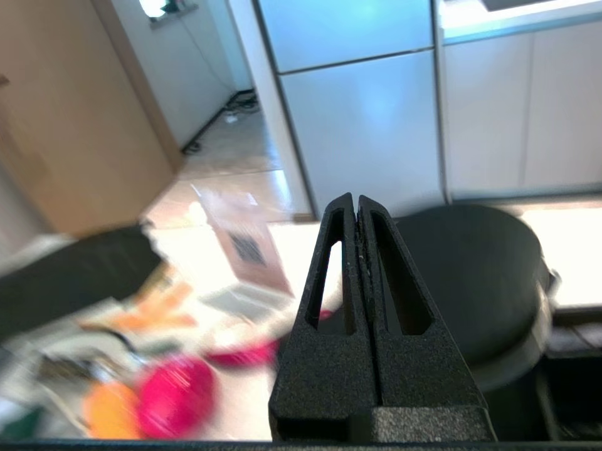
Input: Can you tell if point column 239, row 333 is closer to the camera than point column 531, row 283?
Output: no
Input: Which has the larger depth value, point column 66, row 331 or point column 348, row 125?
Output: point column 348, row 125
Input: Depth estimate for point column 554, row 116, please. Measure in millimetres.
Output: 1553
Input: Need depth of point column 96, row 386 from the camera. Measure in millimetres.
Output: 494
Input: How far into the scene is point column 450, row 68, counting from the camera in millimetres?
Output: 1553
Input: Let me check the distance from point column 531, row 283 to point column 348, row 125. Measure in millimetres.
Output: 1668
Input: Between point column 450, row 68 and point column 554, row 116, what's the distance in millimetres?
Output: 458
